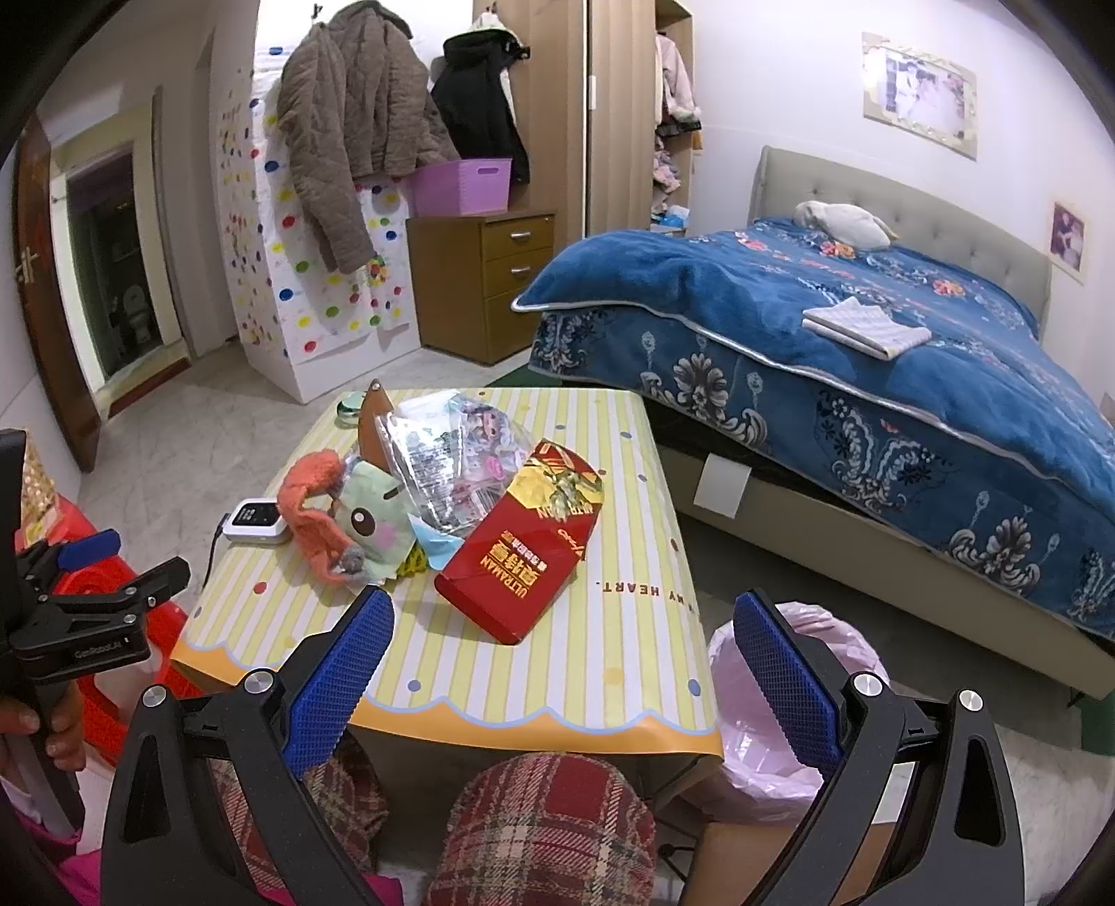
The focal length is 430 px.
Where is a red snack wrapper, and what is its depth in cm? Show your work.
Position in the image: (509, 571)
Endpoints: (490, 511), (571, 574)
Span in pixels = sqrt((571 - 490)^2 + (574 - 511)^2) = 103 px
Real span: about 8.0 cm
Distance from the camera = focal length * real span / span in pixels = 430 * 8.0 / 103 = 33.4 cm
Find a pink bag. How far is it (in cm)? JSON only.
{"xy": [760, 785], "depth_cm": 31.6}
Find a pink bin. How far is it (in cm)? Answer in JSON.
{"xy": [458, 187], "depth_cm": 126.3}
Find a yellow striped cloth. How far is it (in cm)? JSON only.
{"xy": [610, 671], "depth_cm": 28.8}
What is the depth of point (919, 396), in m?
0.42
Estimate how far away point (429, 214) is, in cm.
141.4
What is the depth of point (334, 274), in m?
1.32
